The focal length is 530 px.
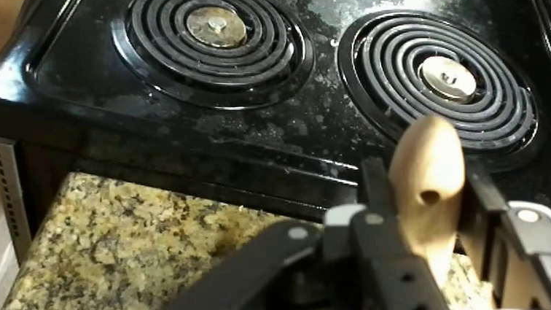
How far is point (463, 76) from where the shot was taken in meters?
0.537

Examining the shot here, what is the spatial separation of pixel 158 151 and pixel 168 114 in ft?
0.113

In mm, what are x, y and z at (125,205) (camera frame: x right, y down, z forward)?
(-117, 40, 436)

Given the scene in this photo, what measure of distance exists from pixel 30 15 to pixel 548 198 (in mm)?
475

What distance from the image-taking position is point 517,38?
0.634 metres

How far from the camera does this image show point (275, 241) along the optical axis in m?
0.117

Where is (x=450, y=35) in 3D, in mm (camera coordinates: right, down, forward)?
(196, -134, 579)

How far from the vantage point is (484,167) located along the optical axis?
472mm

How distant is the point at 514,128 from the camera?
506 mm

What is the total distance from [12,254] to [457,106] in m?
1.112

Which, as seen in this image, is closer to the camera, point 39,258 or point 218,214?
point 39,258

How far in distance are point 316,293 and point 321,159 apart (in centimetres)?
32.1

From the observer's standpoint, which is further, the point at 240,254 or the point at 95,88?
the point at 95,88

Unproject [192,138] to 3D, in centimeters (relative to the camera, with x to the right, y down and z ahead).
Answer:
(-6.2, -1.2, 41.3)

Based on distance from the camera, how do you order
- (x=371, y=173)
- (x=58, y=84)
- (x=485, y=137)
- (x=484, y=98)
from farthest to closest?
1. (x=484, y=98)
2. (x=485, y=137)
3. (x=58, y=84)
4. (x=371, y=173)

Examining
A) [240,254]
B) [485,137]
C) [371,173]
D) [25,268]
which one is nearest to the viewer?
[240,254]

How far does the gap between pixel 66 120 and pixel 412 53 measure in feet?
1.094

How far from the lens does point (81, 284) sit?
1.282 feet

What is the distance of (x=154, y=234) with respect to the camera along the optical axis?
0.426 metres

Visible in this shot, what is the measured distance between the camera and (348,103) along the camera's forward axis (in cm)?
49.0

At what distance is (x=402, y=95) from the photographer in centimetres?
49.7

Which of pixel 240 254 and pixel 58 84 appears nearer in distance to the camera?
pixel 240 254

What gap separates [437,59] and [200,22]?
243 mm
